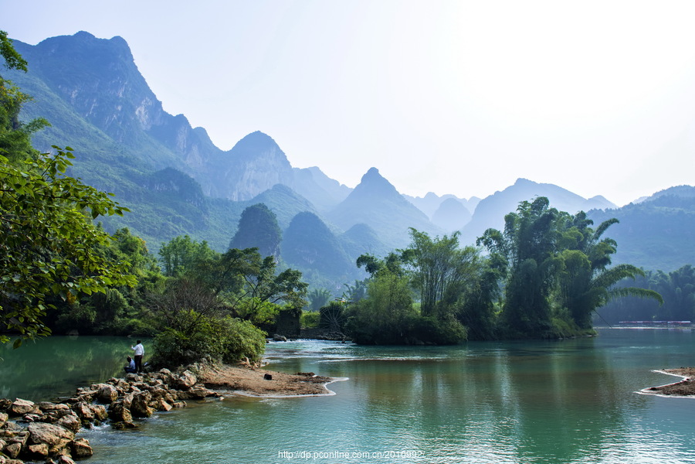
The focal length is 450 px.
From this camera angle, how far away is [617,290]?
56375 millimetres

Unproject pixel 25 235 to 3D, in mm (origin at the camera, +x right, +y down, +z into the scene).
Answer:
(-3244, 35, 4523)

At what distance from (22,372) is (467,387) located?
19.6 metres

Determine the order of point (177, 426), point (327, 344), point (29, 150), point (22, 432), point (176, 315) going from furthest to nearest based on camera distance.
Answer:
point (327, 344)
point (29, 150)
point (176, 315)
point (177, 426)
point (22, 432)

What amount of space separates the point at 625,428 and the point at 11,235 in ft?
43.2

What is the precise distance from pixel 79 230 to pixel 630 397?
56.6ft

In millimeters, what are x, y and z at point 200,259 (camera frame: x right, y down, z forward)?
(-19101, 3559, 58375)

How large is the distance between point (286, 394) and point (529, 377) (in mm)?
11233

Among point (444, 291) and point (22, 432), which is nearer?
point (22, 432)

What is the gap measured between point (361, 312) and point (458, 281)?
1175 cm

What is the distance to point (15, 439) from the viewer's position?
8.17 meters

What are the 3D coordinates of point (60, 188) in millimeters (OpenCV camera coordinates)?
(-2971, -452, 4656)

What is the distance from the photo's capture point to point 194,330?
19.8 metres

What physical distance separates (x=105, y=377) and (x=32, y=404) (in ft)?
25.6

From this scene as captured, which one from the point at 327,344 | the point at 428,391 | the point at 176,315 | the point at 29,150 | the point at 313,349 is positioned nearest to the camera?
the point at 428,391

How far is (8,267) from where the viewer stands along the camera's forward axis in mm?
4535

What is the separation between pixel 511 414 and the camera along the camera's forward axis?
12773 mm

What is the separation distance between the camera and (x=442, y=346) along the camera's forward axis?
42344mm

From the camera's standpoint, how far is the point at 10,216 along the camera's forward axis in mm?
4547

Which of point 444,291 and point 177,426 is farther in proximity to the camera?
point 444,291

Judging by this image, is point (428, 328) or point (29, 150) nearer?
point (29, 150)

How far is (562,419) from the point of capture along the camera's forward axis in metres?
12.1

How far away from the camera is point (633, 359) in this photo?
1092 inches
